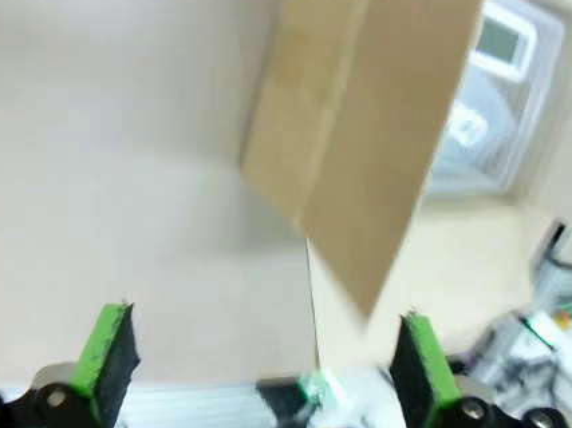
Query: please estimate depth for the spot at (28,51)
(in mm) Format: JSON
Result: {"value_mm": 286}
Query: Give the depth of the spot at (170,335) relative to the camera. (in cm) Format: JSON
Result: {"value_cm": 47}
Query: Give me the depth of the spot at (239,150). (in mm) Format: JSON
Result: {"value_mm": 416}
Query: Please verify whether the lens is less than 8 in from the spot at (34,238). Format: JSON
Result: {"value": false}
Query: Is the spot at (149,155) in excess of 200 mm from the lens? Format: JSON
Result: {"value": true}
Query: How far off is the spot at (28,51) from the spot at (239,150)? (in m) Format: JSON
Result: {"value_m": 0.20}
